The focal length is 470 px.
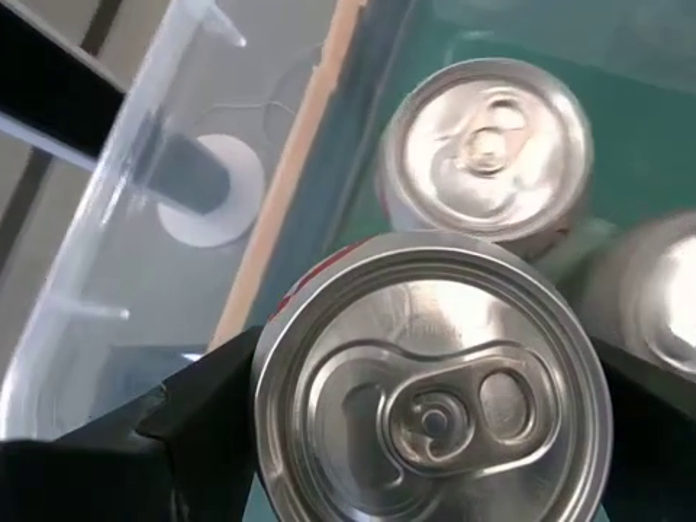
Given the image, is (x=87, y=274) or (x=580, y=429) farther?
(x=87, y=274)

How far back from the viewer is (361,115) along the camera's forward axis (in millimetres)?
263

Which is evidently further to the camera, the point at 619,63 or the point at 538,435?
the point at 619,63

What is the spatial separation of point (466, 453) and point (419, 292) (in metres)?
0.029

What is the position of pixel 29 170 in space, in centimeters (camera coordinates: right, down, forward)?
(-89.9, -25.6, 137.2)

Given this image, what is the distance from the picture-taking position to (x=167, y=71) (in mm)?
133

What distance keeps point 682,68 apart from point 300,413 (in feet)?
0.892

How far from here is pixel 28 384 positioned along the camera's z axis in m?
0.114

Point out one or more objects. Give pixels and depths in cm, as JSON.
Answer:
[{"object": "silver-topped metal soda can", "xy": [431, 390], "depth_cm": 8.2}]

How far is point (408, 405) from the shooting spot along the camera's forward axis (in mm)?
82

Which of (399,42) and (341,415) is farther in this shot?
(399,42)

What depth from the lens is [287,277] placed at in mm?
244

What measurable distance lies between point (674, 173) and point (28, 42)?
74.8 cm

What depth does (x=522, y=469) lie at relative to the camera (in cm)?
7.9

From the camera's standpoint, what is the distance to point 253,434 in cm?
8.2

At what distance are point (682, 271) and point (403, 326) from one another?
3.18 inches

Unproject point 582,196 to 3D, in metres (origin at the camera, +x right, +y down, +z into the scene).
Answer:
(0.062, -0.017, 0.121)

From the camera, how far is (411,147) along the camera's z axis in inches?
5.02
